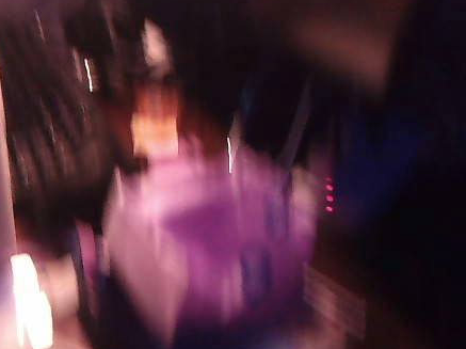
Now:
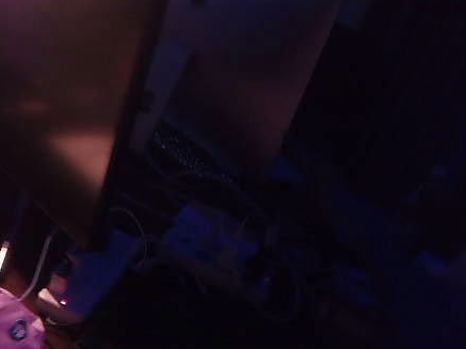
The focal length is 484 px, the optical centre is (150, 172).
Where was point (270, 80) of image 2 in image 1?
out of view
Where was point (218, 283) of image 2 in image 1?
out of view
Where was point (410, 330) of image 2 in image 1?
out of view
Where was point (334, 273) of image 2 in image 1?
out of view
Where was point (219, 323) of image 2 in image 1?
out of view
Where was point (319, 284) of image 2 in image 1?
out of view
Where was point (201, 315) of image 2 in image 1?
out of view
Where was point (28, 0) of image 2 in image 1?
out of view
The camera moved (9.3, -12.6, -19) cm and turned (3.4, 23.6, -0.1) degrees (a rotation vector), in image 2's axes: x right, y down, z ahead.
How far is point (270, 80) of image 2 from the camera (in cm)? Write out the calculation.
Same point in image 1: out of view, so can't triangulate
Depth ≈ 105.6 cm
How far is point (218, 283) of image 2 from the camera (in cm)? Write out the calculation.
Same point in image 1: out of view, so can't triangulate
Depth ≈ 84.9 cm
